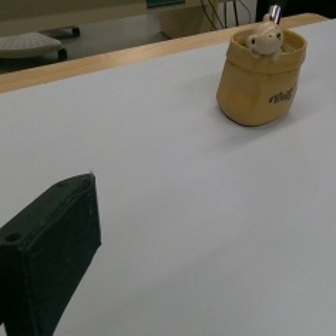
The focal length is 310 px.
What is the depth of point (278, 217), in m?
0.241
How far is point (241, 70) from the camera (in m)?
0.293
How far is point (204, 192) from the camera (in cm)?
25.6
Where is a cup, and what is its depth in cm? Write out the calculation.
Location: (261, 79)
Opposite edges: (226, 56), (298, 75)
Span in the image = √((298 − 226)² + (75 − 56)²) = 74 px
True span ≈ 7.3 cm
Distance from the camera = focal length × true span / span in the image = 310 × 7.3 / 74 = 30.6 cm
